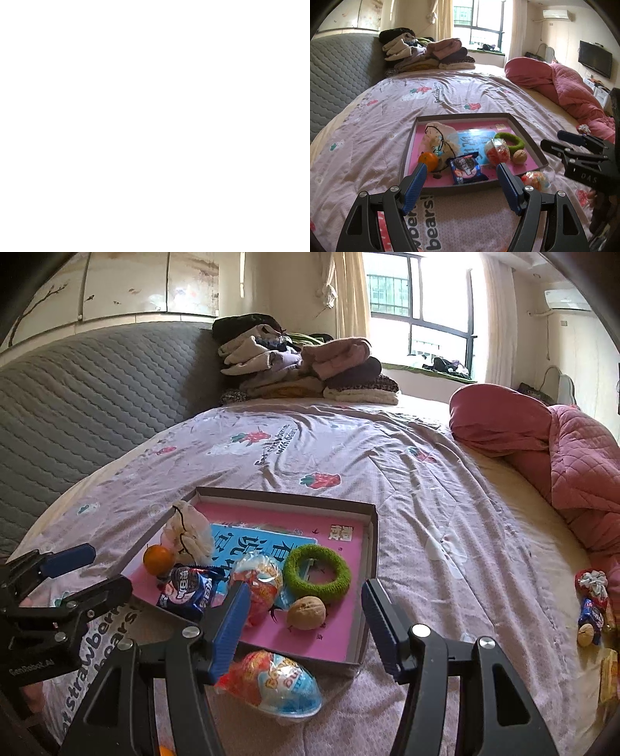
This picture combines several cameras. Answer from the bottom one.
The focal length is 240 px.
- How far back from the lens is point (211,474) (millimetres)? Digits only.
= 461
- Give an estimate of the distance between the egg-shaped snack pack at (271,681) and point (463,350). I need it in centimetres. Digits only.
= 387.1
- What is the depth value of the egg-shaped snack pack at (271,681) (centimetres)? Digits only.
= 13.0
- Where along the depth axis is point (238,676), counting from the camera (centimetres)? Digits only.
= 13.4
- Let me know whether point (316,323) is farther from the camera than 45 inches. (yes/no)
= yes
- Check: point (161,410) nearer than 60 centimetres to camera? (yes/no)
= no
